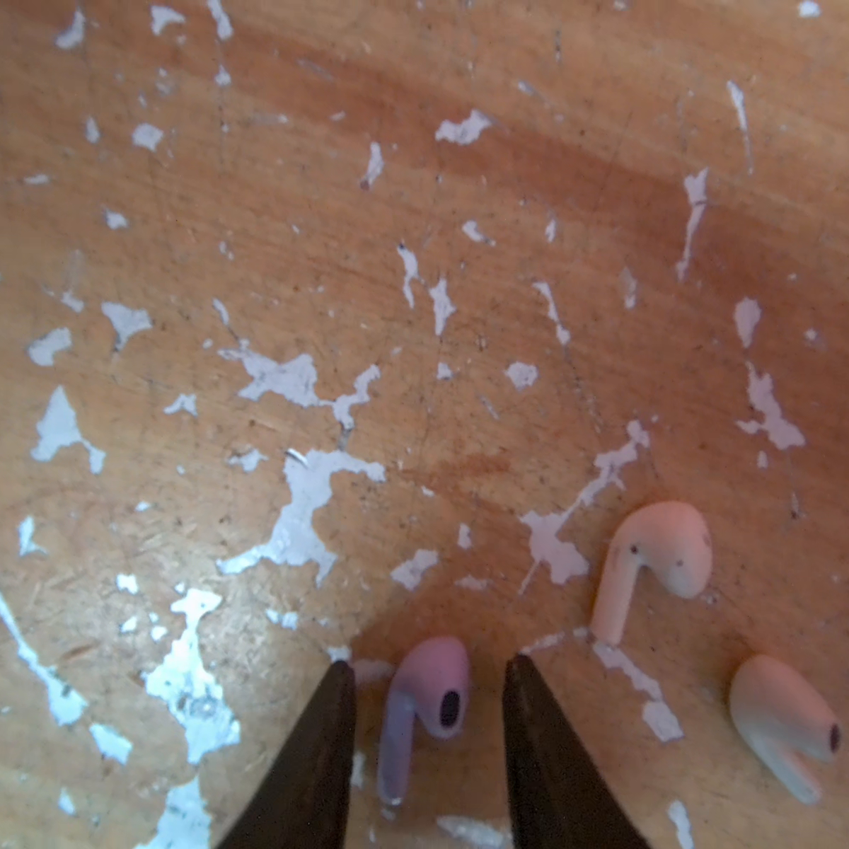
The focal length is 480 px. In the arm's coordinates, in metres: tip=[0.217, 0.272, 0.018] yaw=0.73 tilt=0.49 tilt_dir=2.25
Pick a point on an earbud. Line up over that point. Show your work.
Earbud: at (663, 540)
Going straight down, the gripper lands at: (427, 682)
Gap right in the image ≈ 0.045 m
Gap up in the image ≈ 0.027 m
Image right, in the arm's axes = (cos(yaw), sin(yaw)) = (cos(0.73), sin(0.73)) = (0.745, 0.667)
Image up, in the arm's axes = (-sin(yaw), cos(yaw)) = (-0.667, 0.745)
Move = gap right × image right + gap up × image up = 0.045 × (0.745, 0.667) + 0.027 × (-0.667, 0.745) = (0.016, 0.050) m
Goal = tip + move = (0.217, 0.272) + (0.016, 0.050) = (0.233, 0.322) m
Length of the move = √(0.016² + 0.050²) = 0.052 m
Lined up already (within 0.02 m)? 0.052 ≥ 0.02, so no
